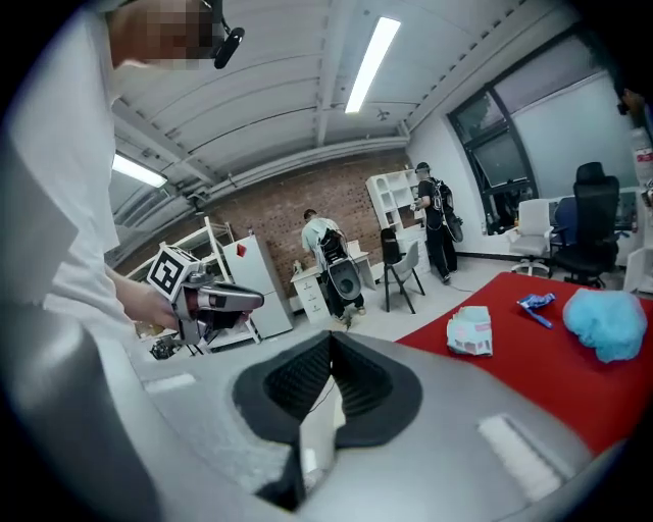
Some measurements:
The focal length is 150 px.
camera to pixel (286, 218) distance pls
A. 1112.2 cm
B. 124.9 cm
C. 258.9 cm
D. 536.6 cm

C.

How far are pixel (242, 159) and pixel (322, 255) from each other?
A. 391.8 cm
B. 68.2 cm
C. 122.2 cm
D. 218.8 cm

D.

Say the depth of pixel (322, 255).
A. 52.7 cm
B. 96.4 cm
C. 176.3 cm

C.

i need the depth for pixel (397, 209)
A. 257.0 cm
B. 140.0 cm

A.

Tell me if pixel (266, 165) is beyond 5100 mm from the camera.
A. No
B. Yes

A.

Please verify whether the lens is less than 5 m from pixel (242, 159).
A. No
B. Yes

B.

